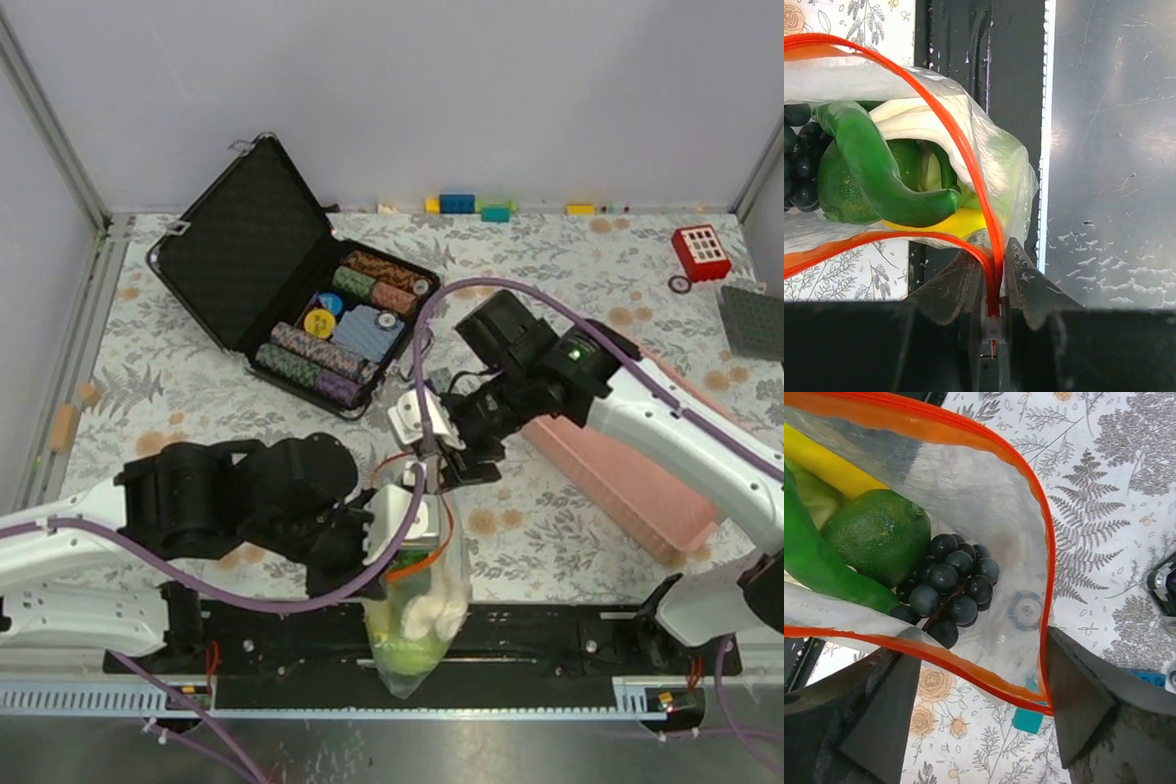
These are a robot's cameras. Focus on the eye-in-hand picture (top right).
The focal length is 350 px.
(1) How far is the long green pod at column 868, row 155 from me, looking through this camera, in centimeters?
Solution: 14.3cm
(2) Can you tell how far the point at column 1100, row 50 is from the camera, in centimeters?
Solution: 37.5cm
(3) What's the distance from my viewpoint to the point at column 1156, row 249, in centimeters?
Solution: 39.9cm
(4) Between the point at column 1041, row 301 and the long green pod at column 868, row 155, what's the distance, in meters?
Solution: 0.095m
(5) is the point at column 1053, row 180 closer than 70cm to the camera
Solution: yes
